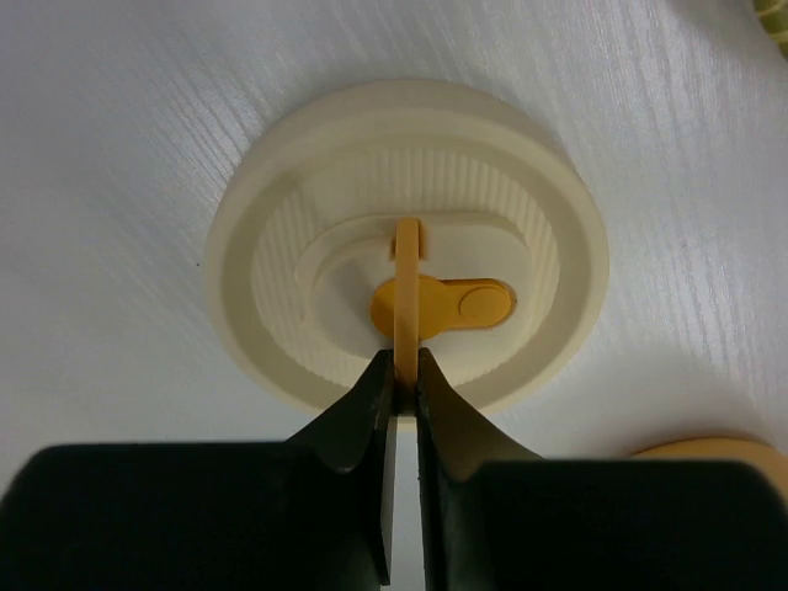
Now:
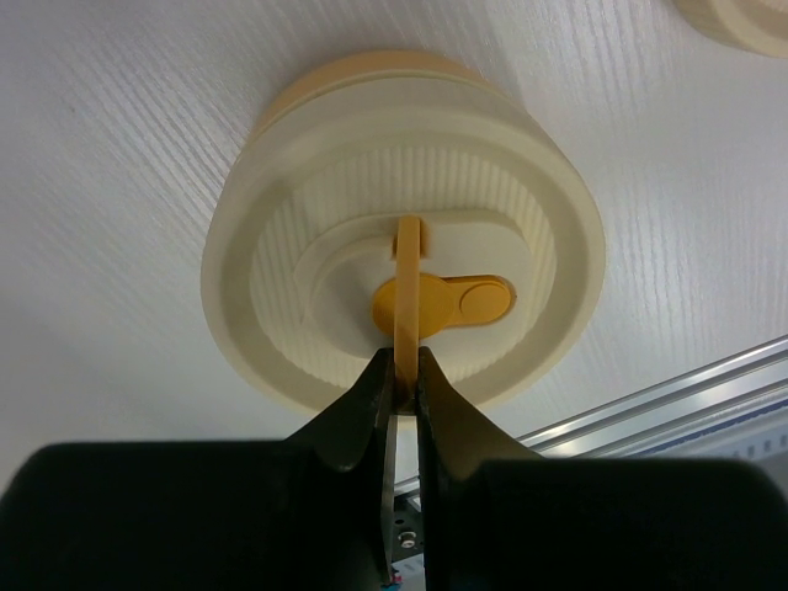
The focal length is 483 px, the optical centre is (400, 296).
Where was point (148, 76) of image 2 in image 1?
hidden
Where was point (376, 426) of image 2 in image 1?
on the gripper
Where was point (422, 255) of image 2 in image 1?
moved
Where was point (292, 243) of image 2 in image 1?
moved
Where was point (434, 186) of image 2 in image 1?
moved
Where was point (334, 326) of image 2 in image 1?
moved
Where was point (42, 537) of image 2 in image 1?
on the gripper
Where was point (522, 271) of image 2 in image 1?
moved
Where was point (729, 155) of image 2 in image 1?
out of view
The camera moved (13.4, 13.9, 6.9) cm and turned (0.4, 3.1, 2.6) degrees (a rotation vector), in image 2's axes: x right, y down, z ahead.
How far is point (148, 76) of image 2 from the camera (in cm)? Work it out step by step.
Match in image 1: hidden, so can't triangulate
Depth by eye ≈ 15.1 cm
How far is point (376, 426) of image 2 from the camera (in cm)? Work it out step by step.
Match in image 1: it moves with the camera, so can't triangulate
Depth by eye ≈ 8.5 cm
